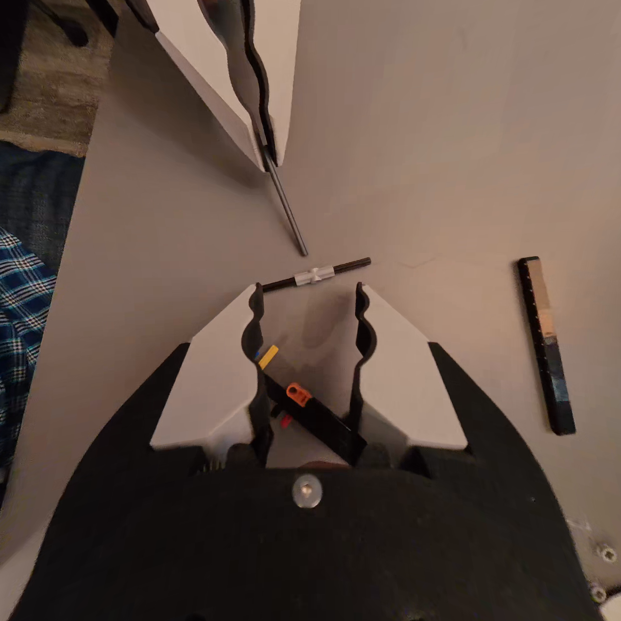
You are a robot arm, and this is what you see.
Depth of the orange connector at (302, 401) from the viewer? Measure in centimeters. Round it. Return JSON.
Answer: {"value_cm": 15}
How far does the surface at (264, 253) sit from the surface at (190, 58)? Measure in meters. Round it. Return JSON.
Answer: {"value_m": 0.09}
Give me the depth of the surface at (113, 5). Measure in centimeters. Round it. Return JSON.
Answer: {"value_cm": 94}
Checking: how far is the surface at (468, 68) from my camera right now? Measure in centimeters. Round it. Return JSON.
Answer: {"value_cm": 17}
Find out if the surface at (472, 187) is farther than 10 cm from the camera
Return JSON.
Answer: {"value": true}
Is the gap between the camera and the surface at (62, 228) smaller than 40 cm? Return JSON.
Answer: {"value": true}
